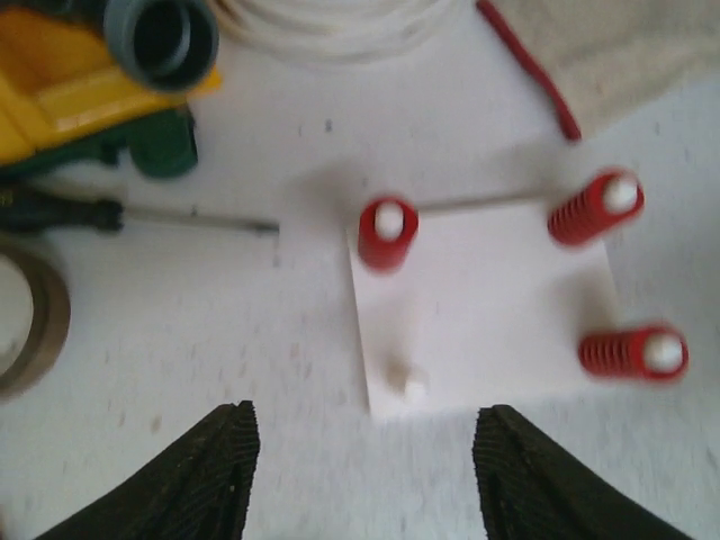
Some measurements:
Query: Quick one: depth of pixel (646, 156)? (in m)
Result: Roughly 0.303 m.
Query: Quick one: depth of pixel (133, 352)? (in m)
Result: Roughly 0.267 m.
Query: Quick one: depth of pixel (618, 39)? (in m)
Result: Roughly 0.322 m.
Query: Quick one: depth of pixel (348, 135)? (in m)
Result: Roughly 0.301 m.
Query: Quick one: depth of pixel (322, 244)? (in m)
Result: Roughly 0.284 m.
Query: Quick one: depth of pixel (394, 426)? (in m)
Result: Roughly 0.262 m.
